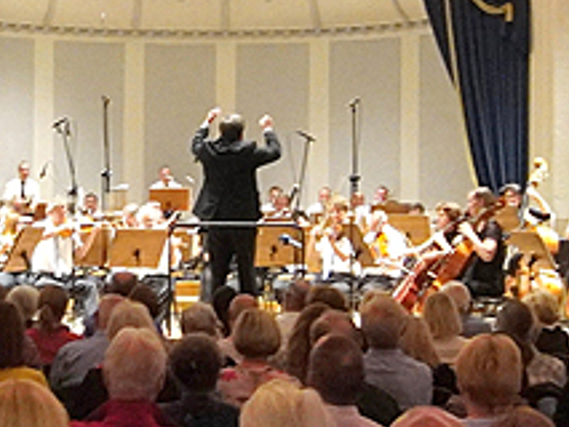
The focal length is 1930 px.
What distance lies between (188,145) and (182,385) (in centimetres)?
1433

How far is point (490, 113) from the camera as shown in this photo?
1614cm

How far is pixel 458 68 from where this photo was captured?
1620 cm

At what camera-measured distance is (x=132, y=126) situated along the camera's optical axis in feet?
62.0

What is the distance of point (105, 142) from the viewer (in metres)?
18.2

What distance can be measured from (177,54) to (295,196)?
2243 millimetres

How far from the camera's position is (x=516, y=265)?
13699 millimetres

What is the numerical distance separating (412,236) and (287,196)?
9.55 ft

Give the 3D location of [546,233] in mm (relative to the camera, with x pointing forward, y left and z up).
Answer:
(12917, -1744, -135)

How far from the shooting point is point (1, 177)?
18.4 m

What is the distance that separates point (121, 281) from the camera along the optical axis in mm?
8003

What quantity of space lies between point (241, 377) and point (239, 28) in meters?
13.7

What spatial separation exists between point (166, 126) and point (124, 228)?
5405 millimetres

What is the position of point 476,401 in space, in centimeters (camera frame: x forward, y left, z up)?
(446, -44, -44)

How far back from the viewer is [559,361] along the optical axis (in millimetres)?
6416

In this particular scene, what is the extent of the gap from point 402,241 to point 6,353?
919 cm

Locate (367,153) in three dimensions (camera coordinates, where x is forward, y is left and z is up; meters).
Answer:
(18.66, -0.80, 0.58)

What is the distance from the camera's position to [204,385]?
190 inches
